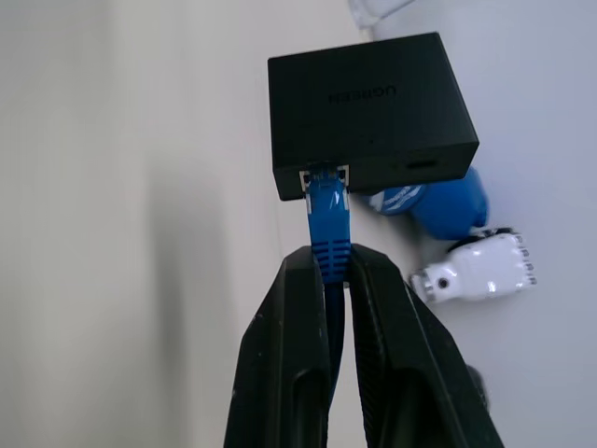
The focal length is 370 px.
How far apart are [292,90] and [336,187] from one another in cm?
3.4

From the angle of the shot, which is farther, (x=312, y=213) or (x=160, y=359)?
(x=160, y=359)

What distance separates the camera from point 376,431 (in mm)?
64

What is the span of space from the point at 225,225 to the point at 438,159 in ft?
0.437

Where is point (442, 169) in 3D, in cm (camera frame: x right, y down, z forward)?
(4.2, -1.6, 10.3)

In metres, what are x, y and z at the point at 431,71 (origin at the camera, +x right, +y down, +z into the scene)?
(0.039, -0.044, 0.104)

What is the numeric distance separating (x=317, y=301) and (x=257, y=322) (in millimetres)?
12

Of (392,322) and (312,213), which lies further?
(312,213)

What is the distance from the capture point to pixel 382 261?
8.2 cm

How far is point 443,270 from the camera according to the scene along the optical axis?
0.471m

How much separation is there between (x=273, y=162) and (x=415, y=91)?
4.5cm

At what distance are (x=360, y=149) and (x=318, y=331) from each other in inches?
2.08

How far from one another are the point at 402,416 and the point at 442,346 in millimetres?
14

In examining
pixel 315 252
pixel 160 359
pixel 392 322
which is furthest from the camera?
pixel 160 359

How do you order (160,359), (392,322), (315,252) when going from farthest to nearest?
(160,359) → (315,252) → (392,322)

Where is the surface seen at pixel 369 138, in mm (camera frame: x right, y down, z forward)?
(20, -23, 97)

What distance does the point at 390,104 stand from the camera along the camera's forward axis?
100mm

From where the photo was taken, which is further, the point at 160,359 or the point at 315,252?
the point at 160,359

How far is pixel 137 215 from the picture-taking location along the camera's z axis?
158 millimetres

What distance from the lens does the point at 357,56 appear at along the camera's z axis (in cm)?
10.9

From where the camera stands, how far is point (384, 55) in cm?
10.8

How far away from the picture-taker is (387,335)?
6.2 cm

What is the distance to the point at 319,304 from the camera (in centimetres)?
6.9
